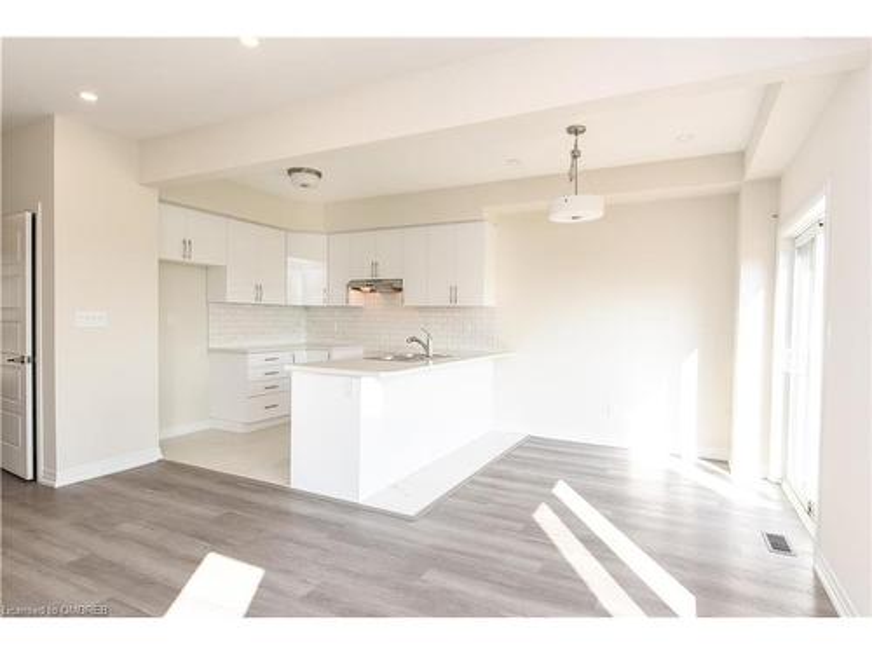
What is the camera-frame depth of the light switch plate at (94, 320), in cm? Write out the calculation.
Opposite edges: (74, 319), (109, 319)
True size across the view: about 27.0 cm
Size in the image = 109 - 74 = 35 px
Focal length: about 490 px
Distance = focal length * true size / size in the image = 490 * 27.0 / 35 = 378.0 cm
